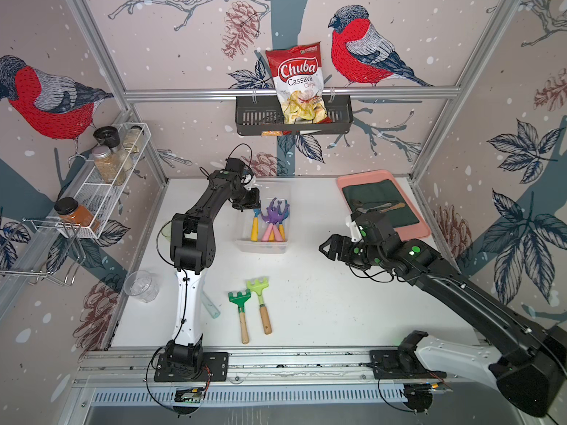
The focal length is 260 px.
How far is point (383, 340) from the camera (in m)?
0.796
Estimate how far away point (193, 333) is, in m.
0.645
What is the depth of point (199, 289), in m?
0.644
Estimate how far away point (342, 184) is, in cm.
119.9
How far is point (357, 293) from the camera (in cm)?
88.7
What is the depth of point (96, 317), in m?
0.822
